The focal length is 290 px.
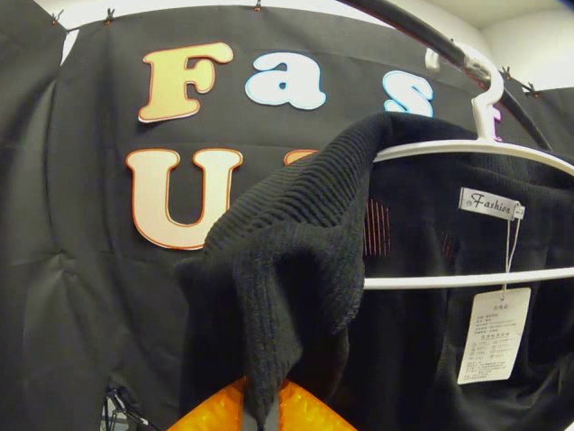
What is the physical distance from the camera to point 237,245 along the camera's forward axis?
9.7 centimetres

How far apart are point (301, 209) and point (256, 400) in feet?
0.278

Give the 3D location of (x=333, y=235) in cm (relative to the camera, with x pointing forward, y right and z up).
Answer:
(10.0, 1.7, -0.8)

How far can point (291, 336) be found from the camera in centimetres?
10.1

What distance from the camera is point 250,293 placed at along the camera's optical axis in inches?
3.57

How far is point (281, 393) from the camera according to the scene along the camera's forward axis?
0.097 m

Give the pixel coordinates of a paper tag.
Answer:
(494, 335)

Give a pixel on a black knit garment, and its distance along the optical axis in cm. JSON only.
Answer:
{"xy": [306, 234], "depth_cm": 9.4}

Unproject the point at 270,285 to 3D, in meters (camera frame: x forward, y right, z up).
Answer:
(0.091, -0.005, -0.026)

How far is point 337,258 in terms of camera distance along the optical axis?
98 millimetres

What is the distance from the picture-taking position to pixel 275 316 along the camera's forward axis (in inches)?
3.66

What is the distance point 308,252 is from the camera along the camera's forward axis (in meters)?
0.092

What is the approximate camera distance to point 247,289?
3.56 inches
